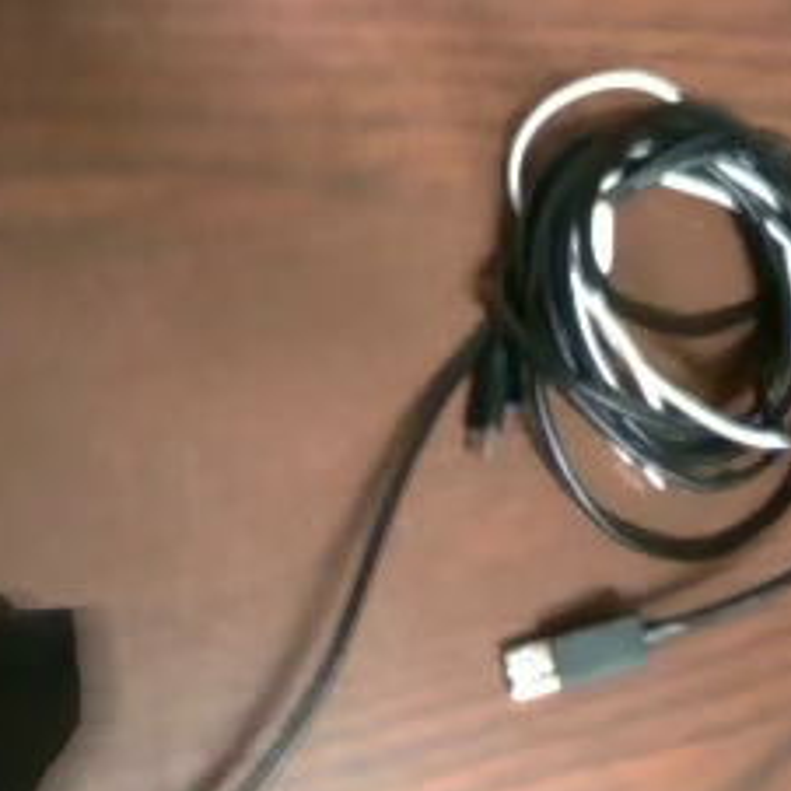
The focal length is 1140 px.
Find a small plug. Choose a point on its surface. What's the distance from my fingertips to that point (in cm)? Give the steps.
Where the fingertips would meet: pixel (532, 662), depth ≈ 9.5 cm
Small plug: pixel (600, 649), depth ≈ 31.4 cm
Forward = object depth − fingertip depth = 31.4 − 9.5 = 21.9 cm
Right of the fingertips ≈ 1.6 cm
Down from the fingertips ≈ 7.4 cm
Total distance = √(forward² + right² + down²) = √(21.9² + 1.6² + 7.4²) = 23.2 cm
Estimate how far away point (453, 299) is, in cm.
33.3
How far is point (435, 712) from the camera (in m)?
0.30
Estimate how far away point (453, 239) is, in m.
0.34
